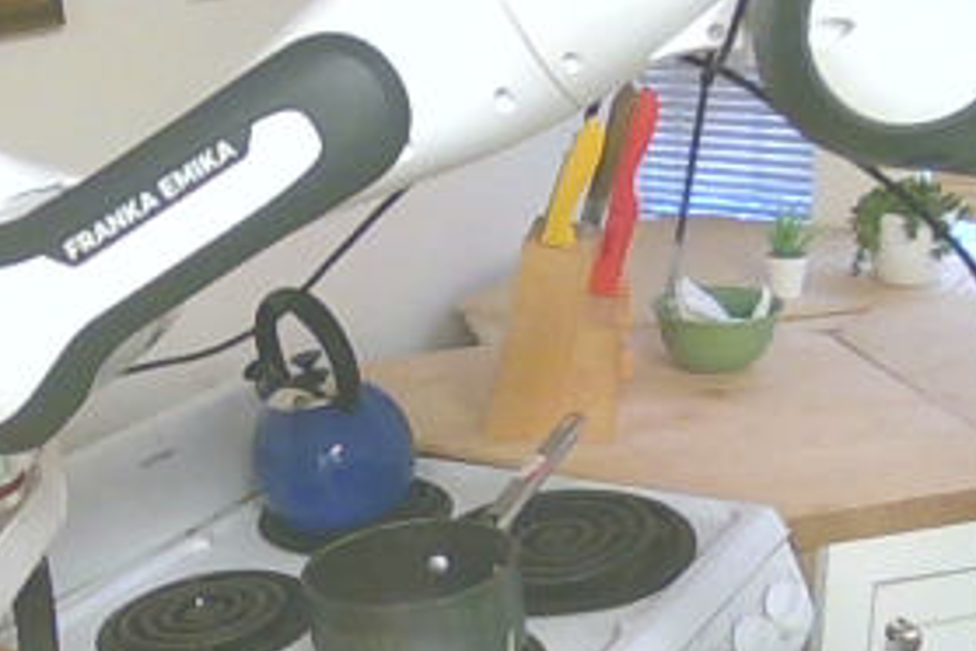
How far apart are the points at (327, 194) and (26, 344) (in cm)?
14.0
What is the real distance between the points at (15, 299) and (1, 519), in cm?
22.5
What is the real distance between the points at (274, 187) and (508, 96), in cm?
10.2
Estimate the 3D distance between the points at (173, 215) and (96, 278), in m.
0.04
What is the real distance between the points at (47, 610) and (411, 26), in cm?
44.6
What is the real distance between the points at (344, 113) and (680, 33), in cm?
14.4
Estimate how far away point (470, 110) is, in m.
0.57
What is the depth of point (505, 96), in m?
0.57
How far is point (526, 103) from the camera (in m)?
0.57
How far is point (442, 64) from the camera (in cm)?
55.5
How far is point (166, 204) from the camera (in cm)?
55.9
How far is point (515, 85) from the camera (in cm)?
56.4
